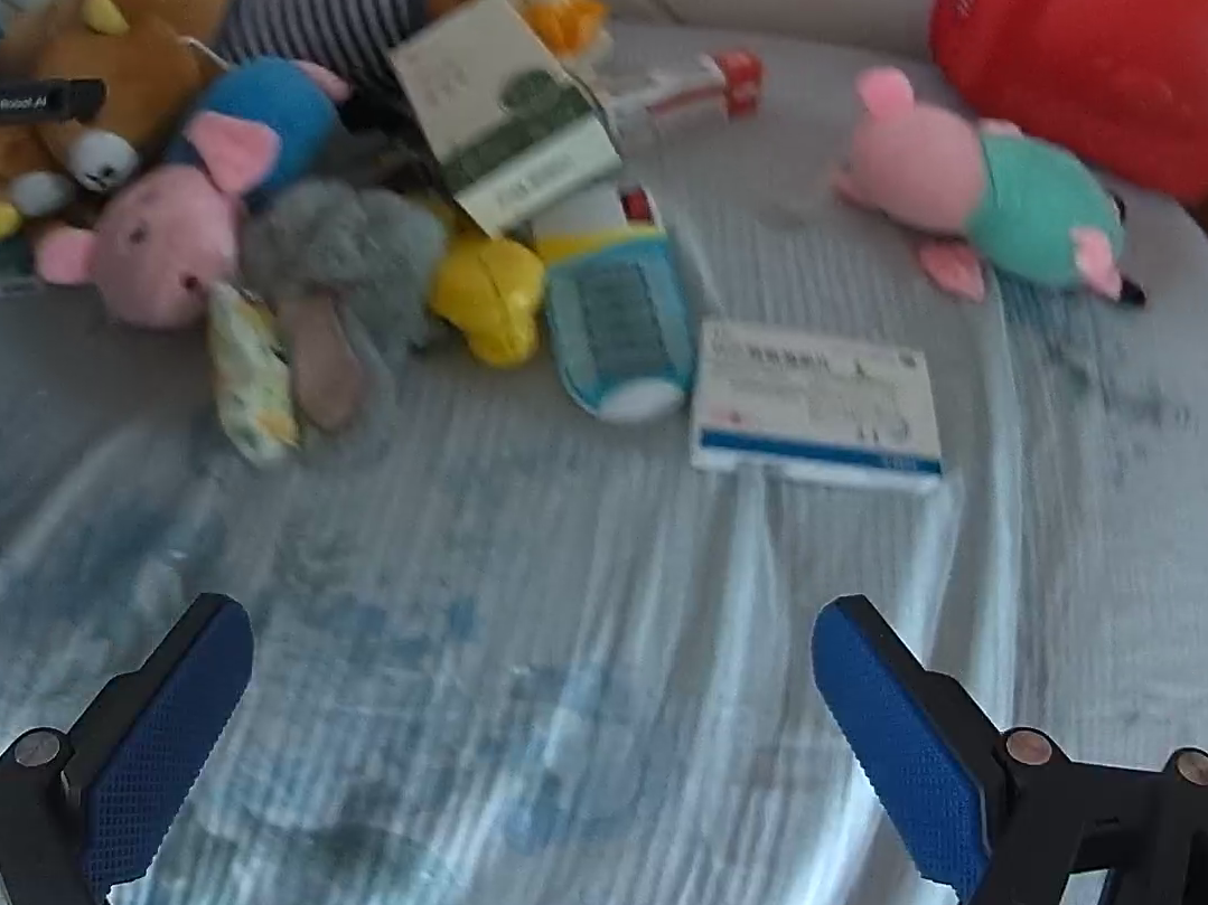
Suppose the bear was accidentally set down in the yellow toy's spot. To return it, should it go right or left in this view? left
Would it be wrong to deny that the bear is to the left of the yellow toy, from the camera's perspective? yes
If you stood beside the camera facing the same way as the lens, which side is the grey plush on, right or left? left
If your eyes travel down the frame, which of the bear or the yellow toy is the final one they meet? the yellow toy
